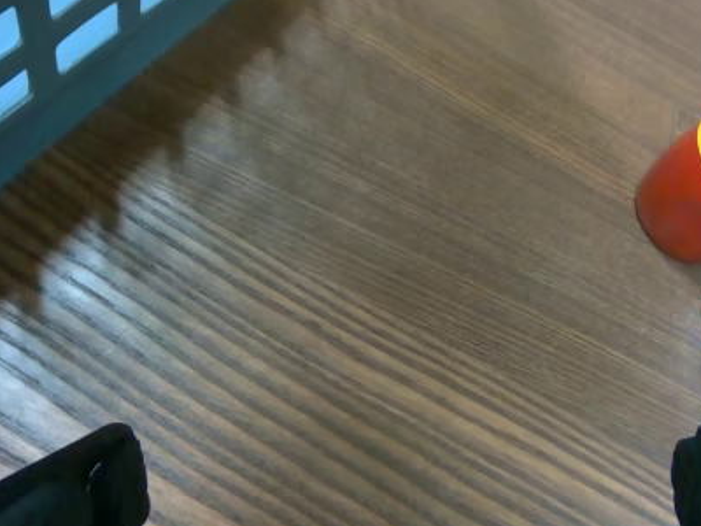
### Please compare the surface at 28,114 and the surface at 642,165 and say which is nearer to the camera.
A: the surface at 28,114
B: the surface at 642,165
A

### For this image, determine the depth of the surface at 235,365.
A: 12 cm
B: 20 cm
B

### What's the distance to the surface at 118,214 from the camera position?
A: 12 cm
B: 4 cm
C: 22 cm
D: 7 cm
C

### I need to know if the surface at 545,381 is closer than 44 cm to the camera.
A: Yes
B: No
A

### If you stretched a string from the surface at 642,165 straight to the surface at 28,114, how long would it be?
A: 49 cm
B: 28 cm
B

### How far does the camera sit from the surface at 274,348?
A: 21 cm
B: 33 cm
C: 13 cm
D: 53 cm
A

